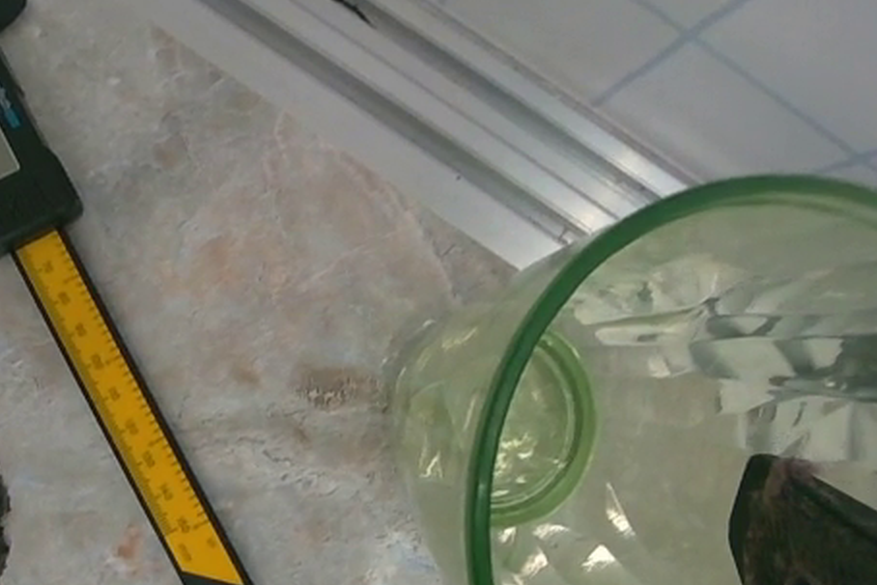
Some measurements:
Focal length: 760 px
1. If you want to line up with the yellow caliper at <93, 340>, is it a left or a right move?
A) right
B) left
B)
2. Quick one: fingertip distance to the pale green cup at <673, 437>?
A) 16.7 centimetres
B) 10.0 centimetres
A)
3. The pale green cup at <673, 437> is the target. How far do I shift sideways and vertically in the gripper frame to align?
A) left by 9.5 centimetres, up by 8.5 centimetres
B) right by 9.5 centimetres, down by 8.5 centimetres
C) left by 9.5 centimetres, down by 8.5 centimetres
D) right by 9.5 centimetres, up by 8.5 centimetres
B)
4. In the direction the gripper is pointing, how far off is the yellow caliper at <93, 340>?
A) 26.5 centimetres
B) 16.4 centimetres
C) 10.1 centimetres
C)
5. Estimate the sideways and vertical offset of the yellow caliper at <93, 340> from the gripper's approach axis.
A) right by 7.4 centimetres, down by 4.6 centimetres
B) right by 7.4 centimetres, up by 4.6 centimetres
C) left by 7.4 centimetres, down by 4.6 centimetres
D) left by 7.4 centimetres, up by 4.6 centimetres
C)
